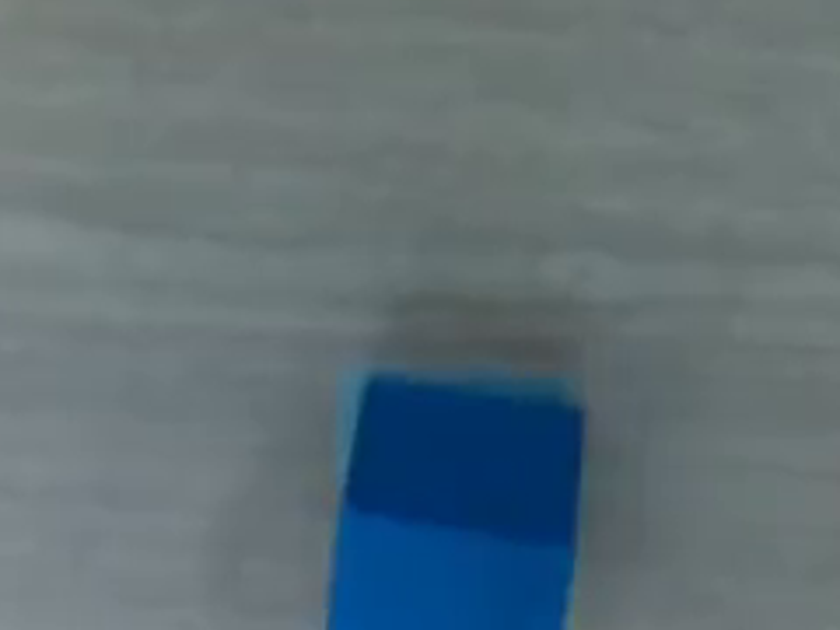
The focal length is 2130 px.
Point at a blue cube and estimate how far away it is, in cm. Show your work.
Location: (460, 540)
Edges: (338, 532), (575, 556)
Size in the image = sqrt((575 - 338)^2 + (556 - 532)^2) = 238 px
Real size ≈ 2.5 cm
Depth = focal length * real size / size in the image = 2130 * 2.5 / 238 = 22.4 cm
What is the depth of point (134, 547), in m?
0.26
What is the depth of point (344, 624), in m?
0.23
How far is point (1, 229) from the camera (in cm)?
24.1
